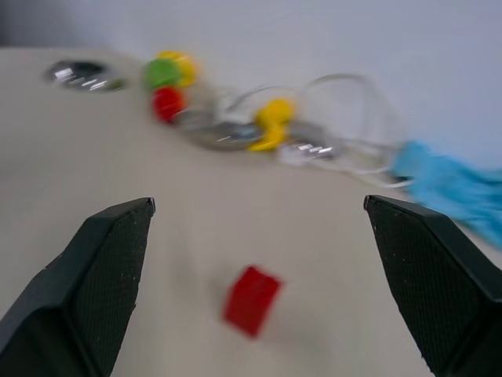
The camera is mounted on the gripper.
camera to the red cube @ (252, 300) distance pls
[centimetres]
Approximately 21.5 cm.
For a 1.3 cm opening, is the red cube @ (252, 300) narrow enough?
Nope.
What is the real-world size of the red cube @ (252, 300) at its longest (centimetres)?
Approximately 4.8 cm.
